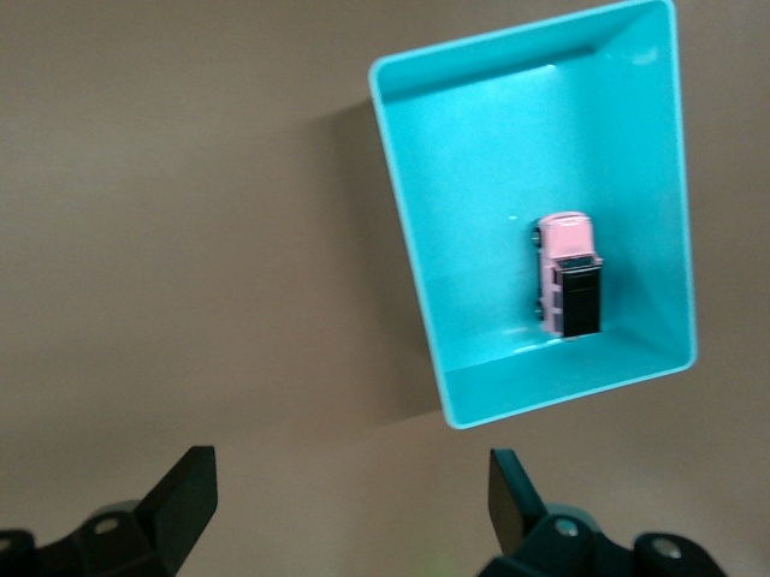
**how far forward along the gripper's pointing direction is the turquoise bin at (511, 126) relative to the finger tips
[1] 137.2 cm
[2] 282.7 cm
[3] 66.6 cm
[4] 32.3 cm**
[4]

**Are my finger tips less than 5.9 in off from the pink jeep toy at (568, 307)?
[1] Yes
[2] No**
[2]

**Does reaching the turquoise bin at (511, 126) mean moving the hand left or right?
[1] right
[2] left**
[1]

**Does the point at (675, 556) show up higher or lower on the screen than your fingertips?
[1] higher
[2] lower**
[2]

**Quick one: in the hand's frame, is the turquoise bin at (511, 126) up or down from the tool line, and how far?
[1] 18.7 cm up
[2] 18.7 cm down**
[1]

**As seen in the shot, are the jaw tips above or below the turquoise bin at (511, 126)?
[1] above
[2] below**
[2]

